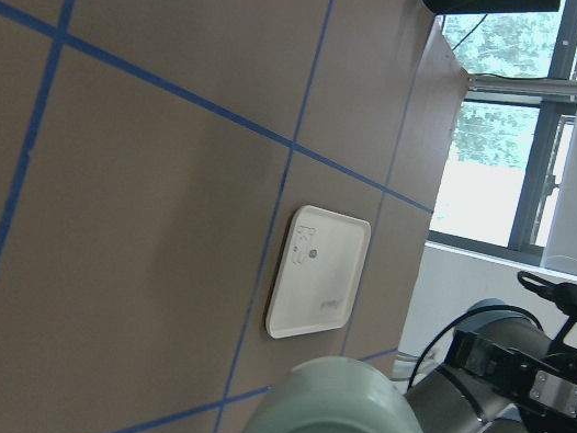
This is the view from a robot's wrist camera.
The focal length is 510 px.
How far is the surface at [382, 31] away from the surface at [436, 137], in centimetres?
45.8 centimetres or so.
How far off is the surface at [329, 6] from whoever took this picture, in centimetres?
Looks like 75.9 centimetres.
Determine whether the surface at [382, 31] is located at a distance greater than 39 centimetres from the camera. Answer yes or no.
Yes
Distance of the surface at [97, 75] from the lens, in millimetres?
I'd estimate 464 millimetres.
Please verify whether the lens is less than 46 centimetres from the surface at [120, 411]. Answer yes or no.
No
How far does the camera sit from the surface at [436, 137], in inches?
Its depth is about 51.4 inches.
